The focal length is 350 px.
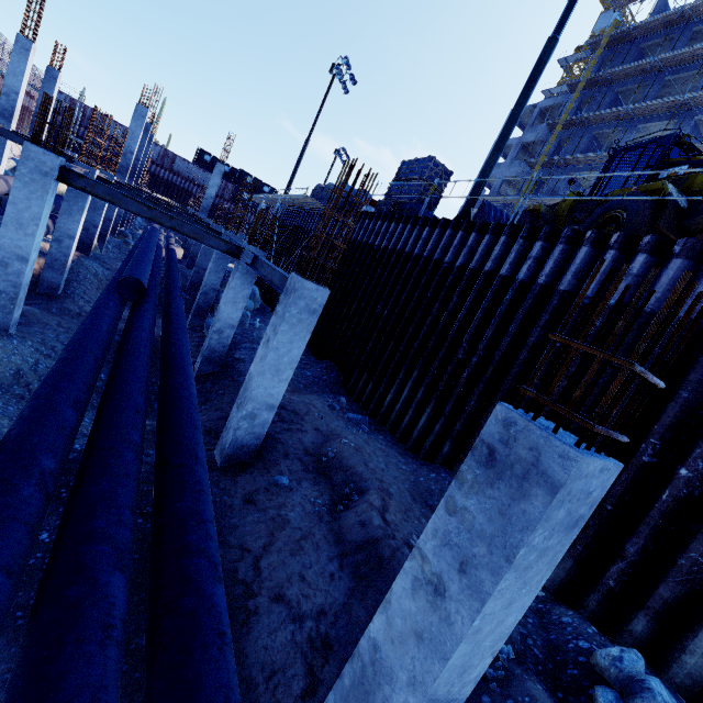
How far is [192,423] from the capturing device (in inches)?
224

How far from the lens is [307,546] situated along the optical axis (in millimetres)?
5230

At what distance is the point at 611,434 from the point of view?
6.90ft

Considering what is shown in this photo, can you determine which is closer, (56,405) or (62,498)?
(56,405)

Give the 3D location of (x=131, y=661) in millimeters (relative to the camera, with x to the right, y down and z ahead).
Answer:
(-2372, 3342, 3785)

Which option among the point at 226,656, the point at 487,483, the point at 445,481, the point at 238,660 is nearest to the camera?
the point at 487,483

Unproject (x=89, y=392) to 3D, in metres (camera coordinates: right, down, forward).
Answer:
(-4.11, 0.65, 5.52)

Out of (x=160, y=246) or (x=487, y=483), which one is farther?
(x=160, y=246)

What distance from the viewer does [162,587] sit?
327cm

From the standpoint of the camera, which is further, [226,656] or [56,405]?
[56,405]

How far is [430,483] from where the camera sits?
7.20 metres

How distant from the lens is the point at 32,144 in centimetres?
759

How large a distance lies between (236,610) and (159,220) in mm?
9084

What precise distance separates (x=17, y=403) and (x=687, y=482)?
11727mm

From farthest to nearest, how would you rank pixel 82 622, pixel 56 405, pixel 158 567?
pixel 56 405 > pixel 158 567 > pixel 82 622

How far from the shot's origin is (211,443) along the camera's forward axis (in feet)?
25.4

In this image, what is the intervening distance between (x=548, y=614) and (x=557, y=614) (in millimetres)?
112

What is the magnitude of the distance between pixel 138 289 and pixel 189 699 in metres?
11.1

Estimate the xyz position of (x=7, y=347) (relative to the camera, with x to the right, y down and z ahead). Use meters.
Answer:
(-7.98, -0.09, 8.14)

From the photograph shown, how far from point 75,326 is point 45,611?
1109 centimetres

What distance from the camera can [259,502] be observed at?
603 centimetres

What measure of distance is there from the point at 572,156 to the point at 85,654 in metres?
42.8

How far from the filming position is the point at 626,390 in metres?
2.06
